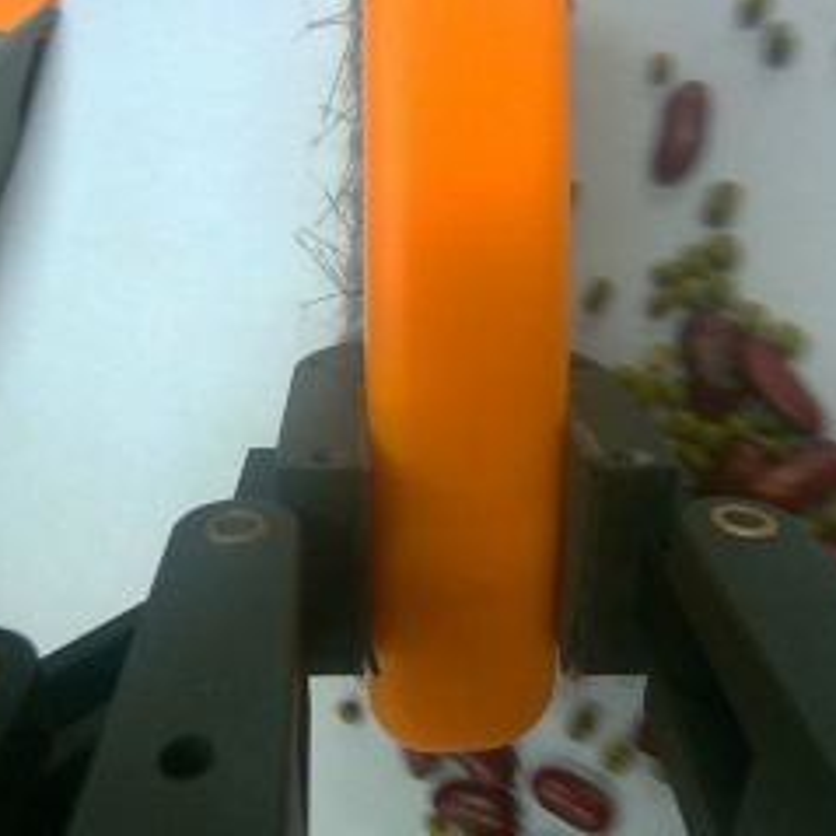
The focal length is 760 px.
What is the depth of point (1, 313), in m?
0.214
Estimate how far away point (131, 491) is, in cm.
18.4
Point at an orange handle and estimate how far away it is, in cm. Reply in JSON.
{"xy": [463, 54], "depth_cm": 7.5}
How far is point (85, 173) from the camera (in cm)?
19.6
